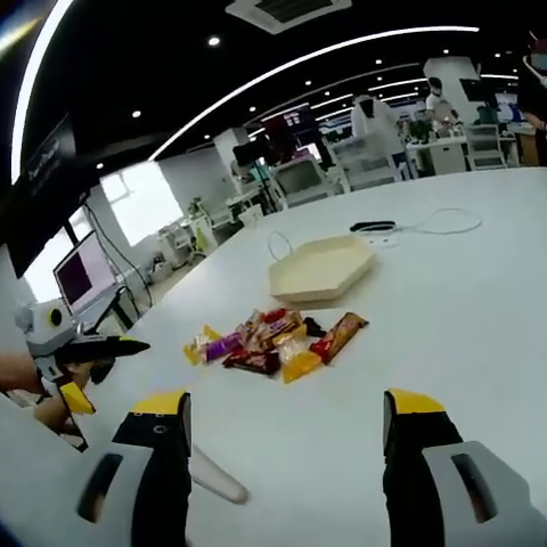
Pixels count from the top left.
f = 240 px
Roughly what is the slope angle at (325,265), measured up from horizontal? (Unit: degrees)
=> 1 degree
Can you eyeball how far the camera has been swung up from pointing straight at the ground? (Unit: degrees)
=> 68 degrees
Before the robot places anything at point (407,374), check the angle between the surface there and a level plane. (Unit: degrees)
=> 0 degrees
